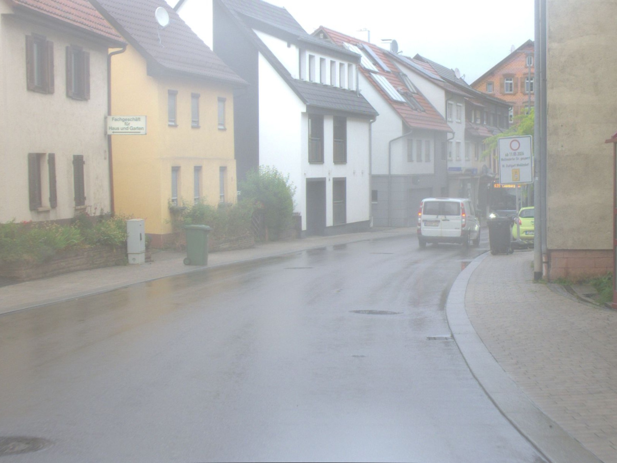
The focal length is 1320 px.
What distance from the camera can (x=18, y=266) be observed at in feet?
87.3

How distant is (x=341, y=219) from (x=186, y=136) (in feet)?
62.1

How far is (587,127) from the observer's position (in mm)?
26023

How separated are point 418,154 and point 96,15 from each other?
43.4m

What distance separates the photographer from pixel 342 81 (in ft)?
206

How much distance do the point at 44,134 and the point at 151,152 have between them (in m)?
11.5

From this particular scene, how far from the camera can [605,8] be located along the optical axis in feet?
84.8

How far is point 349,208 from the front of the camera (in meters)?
62.1

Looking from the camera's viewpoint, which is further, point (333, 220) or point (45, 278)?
point (333, 220)

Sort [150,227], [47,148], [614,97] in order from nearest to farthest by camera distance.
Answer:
1. [614,97]
2. [47,148]
3. [150,227]

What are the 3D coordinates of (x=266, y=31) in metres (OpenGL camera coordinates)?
(-1.81, 8.60, -57.31)

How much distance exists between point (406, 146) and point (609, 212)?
4872 centimetres

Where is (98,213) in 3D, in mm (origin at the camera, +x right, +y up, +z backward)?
(-5192, 432, -32647)

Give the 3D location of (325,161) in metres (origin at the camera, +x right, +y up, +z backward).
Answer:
(0.73, 3.03, -57.83)

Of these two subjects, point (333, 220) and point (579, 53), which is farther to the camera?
point (333, 220)

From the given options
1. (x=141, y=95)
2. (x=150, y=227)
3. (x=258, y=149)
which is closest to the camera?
(x=150, y=227)

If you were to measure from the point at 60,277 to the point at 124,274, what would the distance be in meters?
2.04

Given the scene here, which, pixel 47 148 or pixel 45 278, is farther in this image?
pixel 47 148

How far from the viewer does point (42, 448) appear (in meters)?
8.39

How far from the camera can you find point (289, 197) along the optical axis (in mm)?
52379

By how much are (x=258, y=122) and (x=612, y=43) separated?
32077 mm

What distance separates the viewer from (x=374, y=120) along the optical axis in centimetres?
6581

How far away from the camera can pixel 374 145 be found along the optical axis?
216 ft
